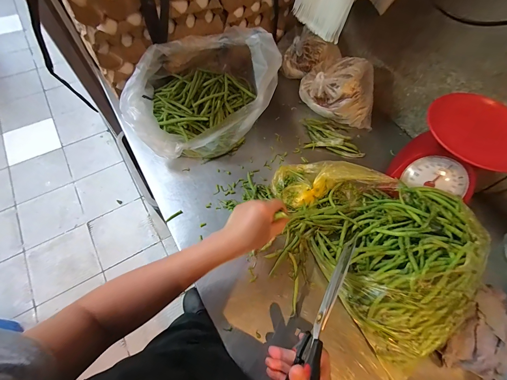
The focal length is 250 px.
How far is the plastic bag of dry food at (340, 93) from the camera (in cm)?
57.3
